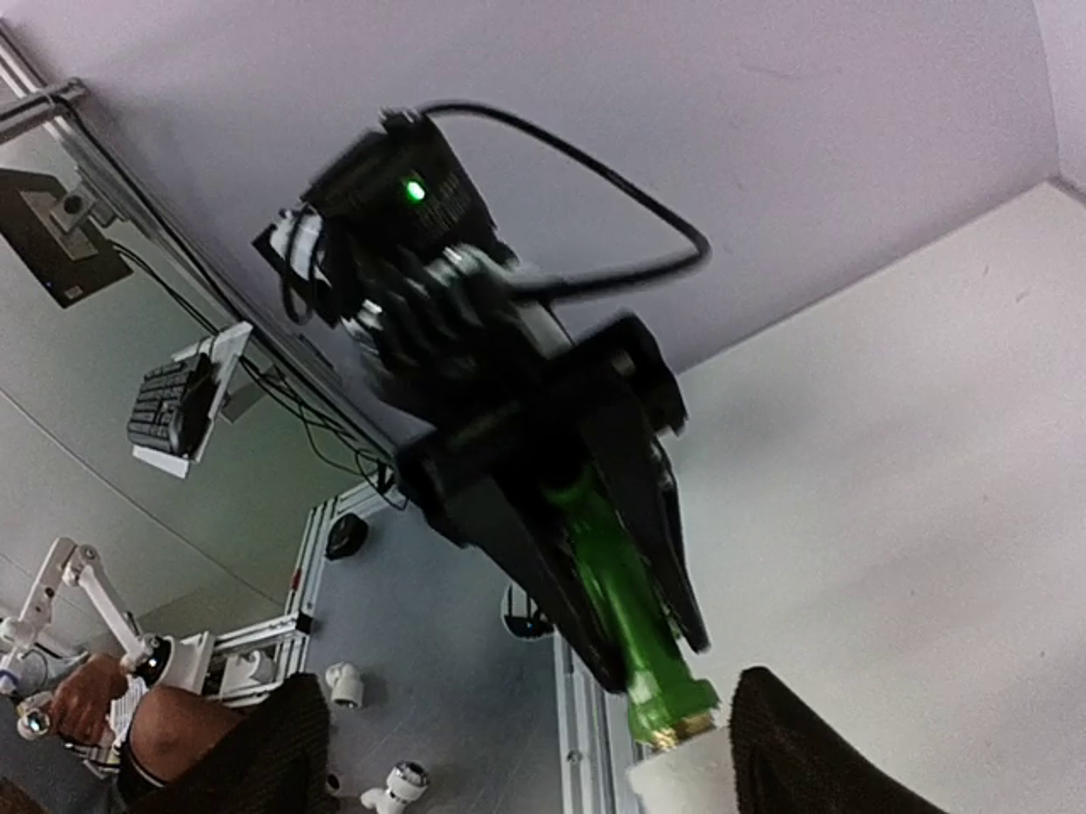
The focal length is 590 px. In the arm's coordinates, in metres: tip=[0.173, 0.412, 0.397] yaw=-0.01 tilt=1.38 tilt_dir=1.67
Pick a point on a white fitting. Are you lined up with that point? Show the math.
White fitting: at (688, 779)
Going straight down, the gripper lands at: (663, 770)
Error right in the image ≈ 0.006 m
Error up in the image ≈ -0.003 m
Image right, in the arm's axes = (cos(yaw), sin(yaw)) = (cos(-0.01), sin(-0.01)) = (1.000, -0.010)
Image up, in the arm's axes = (-sin(yaw), cos(yaw)) = (0.010, 1.000)
Move = error right × image right + error up × image up = 0.006 × (1.000, -0.010) + (-0.003) × (0.010, 1.000) = (0.006, -0.003) m
Goal = tip + move = (0.173, 0.412) + (0.006, -0.003) = (0.179, 0.409) m
Distance to move = √(0.006² + (-0.003)²) = 0.007 m
Lined up (within 0.02 m)? 0.007 < 0.02, so yes
